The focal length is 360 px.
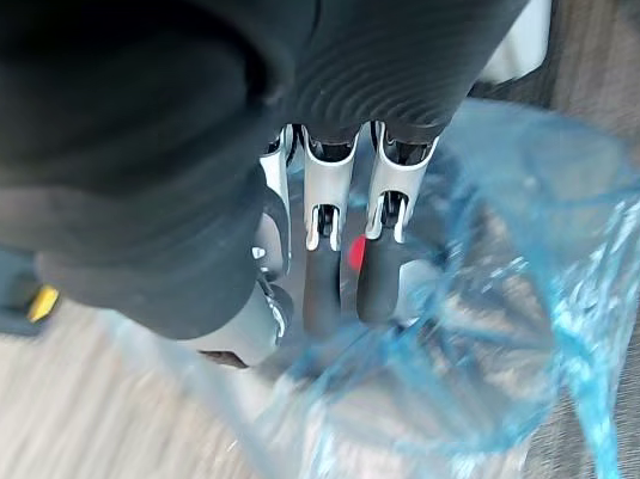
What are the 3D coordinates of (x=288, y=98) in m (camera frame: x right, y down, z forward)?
(-0.006, -0.026, 0.068)

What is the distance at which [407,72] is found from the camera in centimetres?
6.8

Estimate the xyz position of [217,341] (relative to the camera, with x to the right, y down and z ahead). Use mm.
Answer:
(-23, 22, 78)

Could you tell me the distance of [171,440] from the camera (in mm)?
584

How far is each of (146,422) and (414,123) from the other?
2.398ft

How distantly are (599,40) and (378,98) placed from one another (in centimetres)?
54.1

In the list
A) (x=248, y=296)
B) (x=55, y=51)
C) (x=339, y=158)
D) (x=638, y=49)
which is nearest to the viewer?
(x=55, y=51)

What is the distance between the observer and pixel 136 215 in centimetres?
5.0

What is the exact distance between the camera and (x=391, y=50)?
64 millimetres

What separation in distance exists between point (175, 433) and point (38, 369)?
0.604 metres

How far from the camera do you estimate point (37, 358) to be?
935 millimetres

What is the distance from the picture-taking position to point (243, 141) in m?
0.057

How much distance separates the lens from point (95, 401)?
0.734m

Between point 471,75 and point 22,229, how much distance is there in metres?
0.080

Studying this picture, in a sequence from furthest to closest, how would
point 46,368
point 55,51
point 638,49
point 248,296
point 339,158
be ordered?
point 46,368
point 638,49
point 339,158
point 248,296
point 55,51

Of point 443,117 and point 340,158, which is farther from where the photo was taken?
point 340,158

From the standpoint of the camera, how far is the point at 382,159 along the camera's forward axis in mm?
108

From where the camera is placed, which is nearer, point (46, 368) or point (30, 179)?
point (30, 179)

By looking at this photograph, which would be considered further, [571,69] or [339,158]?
[571,69]

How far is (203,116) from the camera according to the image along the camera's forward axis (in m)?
0.049

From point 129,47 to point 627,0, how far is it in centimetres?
62.9

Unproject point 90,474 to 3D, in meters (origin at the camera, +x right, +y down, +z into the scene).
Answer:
(-0.438, 0.450, 0.658)
